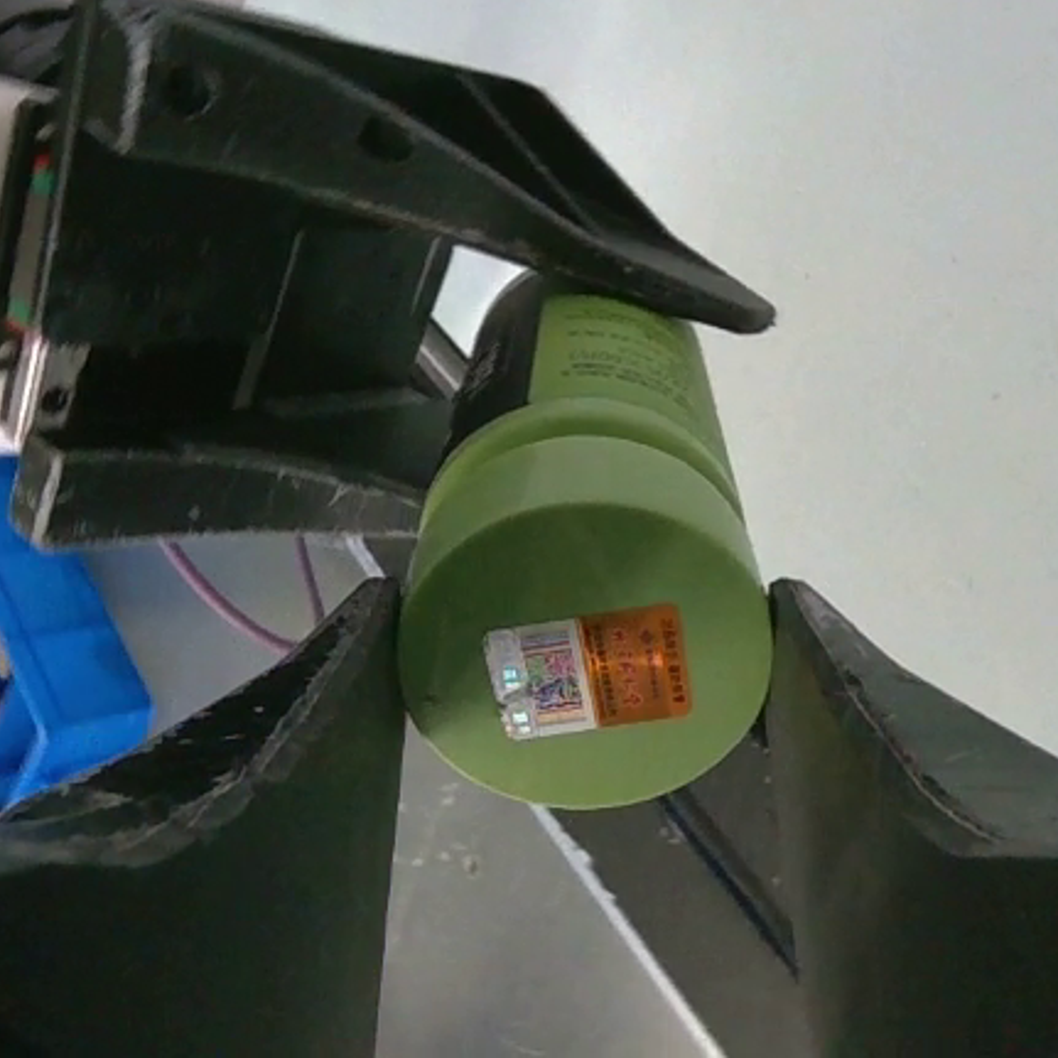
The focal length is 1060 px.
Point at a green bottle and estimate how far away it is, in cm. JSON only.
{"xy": [585, 610], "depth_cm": 12.9}
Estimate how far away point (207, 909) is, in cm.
6.3
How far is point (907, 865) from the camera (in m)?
0.073
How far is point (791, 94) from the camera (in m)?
0.430
